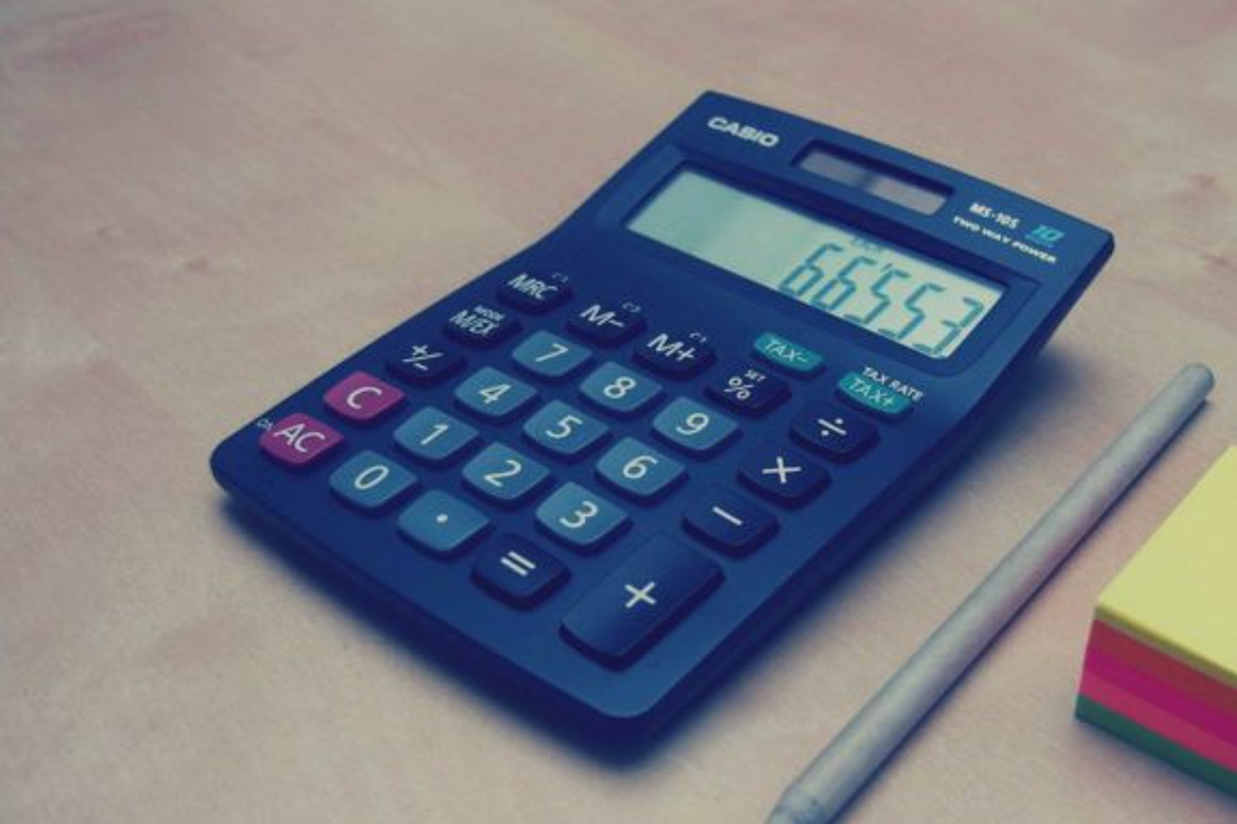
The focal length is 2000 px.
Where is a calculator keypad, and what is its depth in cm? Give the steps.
Position in the image: (590, 446)
Opposite edges: (261, 439), (874, 446)
Span in pixels = √((874 - 261)² + (446 - 439)²) = 613 px
True span ≈ 12.4 cm
Distance = focal length · true span / span in pixels = 2000 · 12.4 / 613 = 40.5 cm
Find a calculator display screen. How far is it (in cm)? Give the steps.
Position in the image: (818, 265)
Opposite edges: (650, 201), (977, 321)
Span in pixels = √((977 - 650)² + (321 - 201)²) = 348 px
True span ≈ 7.8 cm
Distance = focal length · true span / span in pixels = 2000 · 7.8 / 348 = 44.8 cm
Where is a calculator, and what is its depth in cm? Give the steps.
Position in the image: (670, 409)
Opposite edges: (334, 571), (1070, 216)
Span in pixels = √((1070 - 334)² + (571 - 216)²) = 817 px
True span ≈ 16.9 cm
Distance = focal length · true span / span in pixels = 2000 · 16.9 / 817 = 41.4 cm
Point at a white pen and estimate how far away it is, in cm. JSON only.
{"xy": [964, 635], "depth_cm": 38.5}
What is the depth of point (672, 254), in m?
0.458
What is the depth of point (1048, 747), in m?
0.376
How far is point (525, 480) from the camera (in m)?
0.398
